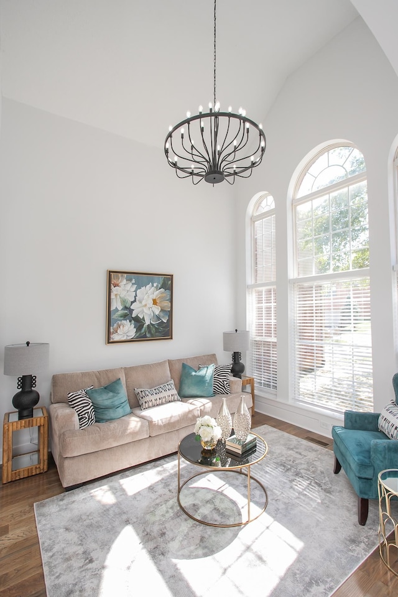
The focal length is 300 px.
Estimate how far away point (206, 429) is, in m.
2.457
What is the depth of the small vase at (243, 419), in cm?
253.9
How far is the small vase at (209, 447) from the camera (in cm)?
246.7
